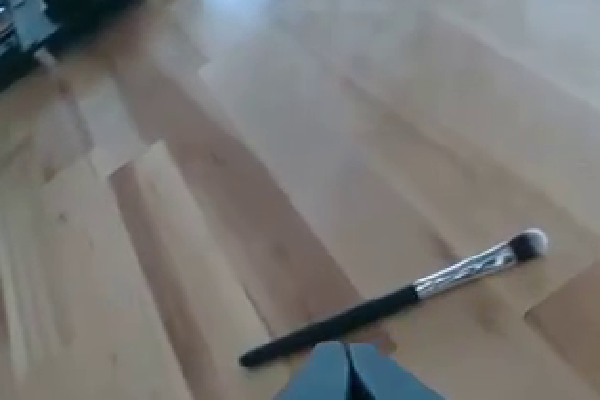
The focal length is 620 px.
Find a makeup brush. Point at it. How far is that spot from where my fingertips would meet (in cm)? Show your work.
Where the fingertips would meet: pixel (354, 367), depth ≈ 10.9 cm
Makeup brush: pixel (526, 245), depth ≈ 25.1 cm
Ahead = object depth − fingertip depth = 25.1 − 10.9 = 14.2 cm
Right of the fingertips ≈ 8.3 cm
Down from the fingertips ≈ -2.5 cm
Distance = √(ahead² + right² + down²) = √(14.2² + 8.3² + (-2.5)²) = 16.6 cm
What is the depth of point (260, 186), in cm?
34.1
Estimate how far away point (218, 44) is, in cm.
44.5
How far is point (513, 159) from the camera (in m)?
0.282
